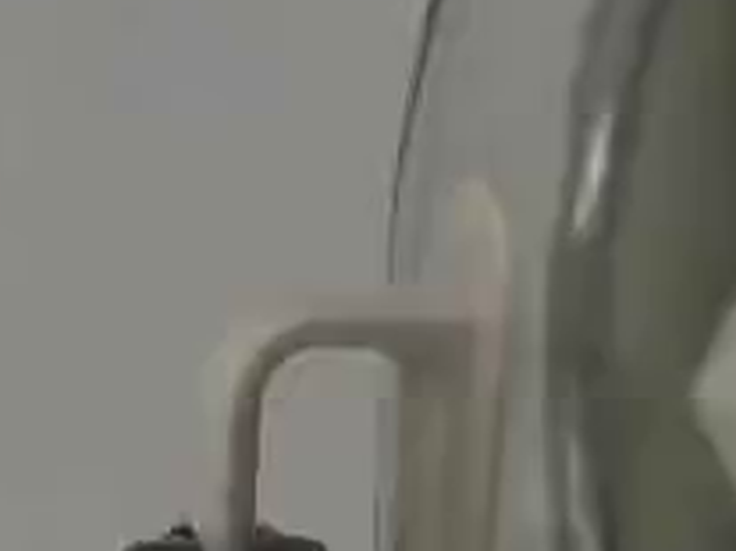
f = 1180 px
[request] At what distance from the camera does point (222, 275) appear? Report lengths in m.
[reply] Close to 0.498 m.
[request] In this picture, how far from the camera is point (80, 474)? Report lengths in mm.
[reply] Looks like 501 mm.
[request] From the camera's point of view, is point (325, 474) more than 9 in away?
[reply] Yes
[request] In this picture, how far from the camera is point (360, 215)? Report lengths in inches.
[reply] That's 19.9 in.
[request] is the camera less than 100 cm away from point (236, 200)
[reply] Yes
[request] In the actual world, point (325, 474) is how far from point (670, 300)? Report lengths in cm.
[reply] About 23.0 cm.
